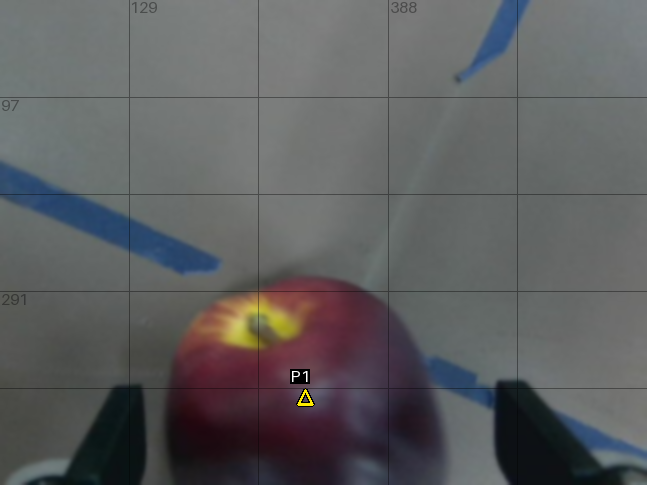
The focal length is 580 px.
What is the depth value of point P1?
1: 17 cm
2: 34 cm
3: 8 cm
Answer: 1
